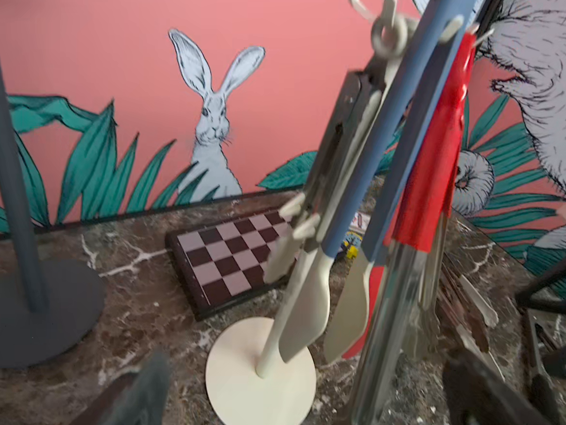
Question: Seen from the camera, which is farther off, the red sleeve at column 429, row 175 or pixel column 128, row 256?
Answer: pixel column 128, row 256

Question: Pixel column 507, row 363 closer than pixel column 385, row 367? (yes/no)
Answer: no

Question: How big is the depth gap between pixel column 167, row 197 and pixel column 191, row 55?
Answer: 138 mm

